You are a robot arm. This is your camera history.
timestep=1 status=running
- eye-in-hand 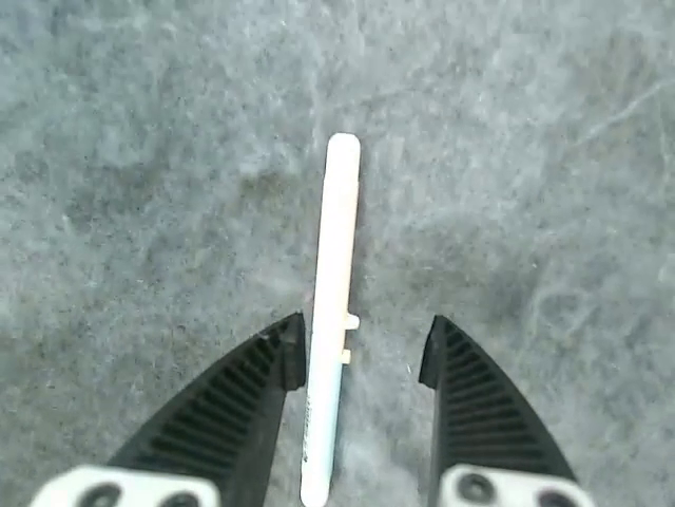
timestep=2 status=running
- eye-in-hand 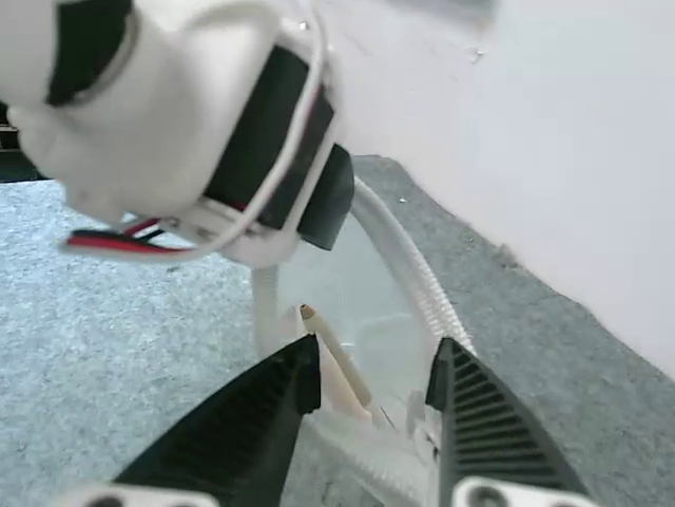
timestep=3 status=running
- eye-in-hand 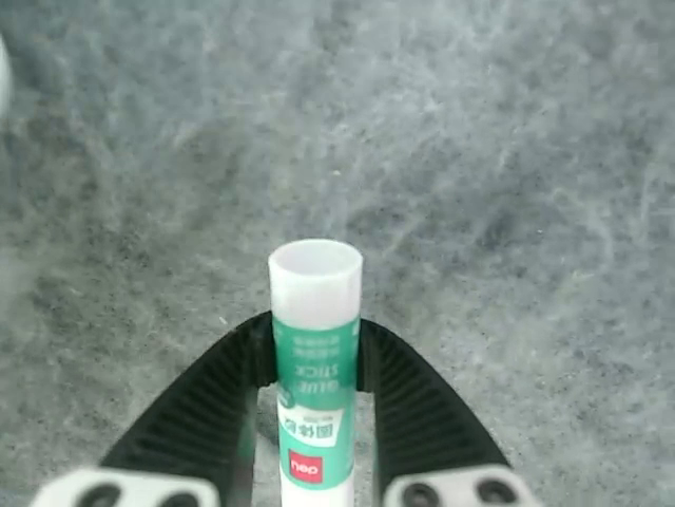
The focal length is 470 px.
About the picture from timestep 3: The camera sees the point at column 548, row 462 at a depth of 179 mm.
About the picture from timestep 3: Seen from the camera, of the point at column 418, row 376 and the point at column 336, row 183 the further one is the point at column 336, row 183.
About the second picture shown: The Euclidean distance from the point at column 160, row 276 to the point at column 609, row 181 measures 446 mm.
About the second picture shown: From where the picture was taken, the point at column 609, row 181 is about 485 mm away.
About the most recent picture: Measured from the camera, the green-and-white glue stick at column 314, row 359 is 115 mm away.
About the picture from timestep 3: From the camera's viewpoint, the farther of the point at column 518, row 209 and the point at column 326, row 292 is the point at column 518, row 209.
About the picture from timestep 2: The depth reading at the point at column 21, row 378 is 321 mm.
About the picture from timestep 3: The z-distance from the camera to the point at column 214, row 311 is 157 mm.
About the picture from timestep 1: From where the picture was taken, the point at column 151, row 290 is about 177 mm away.
